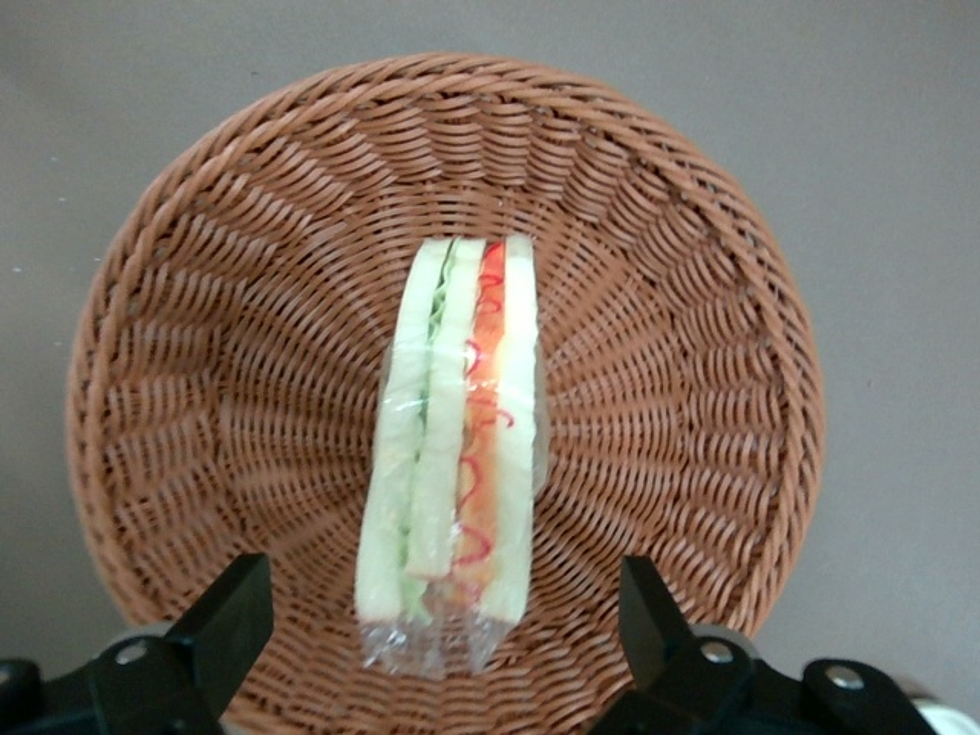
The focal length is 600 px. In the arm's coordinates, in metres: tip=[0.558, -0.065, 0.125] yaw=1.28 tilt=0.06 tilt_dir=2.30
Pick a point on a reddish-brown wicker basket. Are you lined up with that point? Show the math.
Reddish-brown wicker basket: pixel (201, 307)
Spot straight below the gripper: (450, 565)
Error right in the image ≈ -0.105 m
Error up in the image ≈ 0.073 m
Image right, in the arm's axes = (cos(yaw), sin(yaw)) = (cos(1.28), sin(1.28)) = (0.287, 0.958)
Image up, in the arm's axes = (-sin(yaw), cos(yaw)) = (-0.958, 0.287)
Move = error right × image right + error up × image up = -0.105 × (0.287, 0.958) + 0.073 × (-0.958, 0.287) = (-0.100, -0.080) m
Goal = tip + move = (0.558, -0.065) + (-0.100, -0.080) = (0.458, -0.145) m
Distance to move = √((-0.100)² + (-0.080)²) = 0.128 m
Lined up (within 0.02 m)? 0.128 ≥ 0.02, so no
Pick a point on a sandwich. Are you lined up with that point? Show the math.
Sandwich: pixel (455, 444)
Spot straight below the gripper: (450, 565)
Error right in the image ≈ 0.002 m
Error up in the image ≈ 0.029 m
Image right, in the arm's axes = (cos(yaw), sin(yaw)) = (cos(1.28), sin(1.28)) = (0.287, 0.958)
Image up, in the arm's axes = (-sin(yaw), cos(yaw)) = (-0.958, 0.287)
Move = error right × image right + error up × image up = 0.002 × (0.287, 0.958) + 0.029 × (-0.958, 0.287) = (-0.027, 0.010) m
Goal = tip + move = (0.558, -0.065) + (-0.027, 0.010) = (0.531, -0.055) m
Distance to move = √((-0.027)² + 0.010²) = 0.029 m
Lined up (within 0.02 m)? 0.029 ≥ 0.02, so no
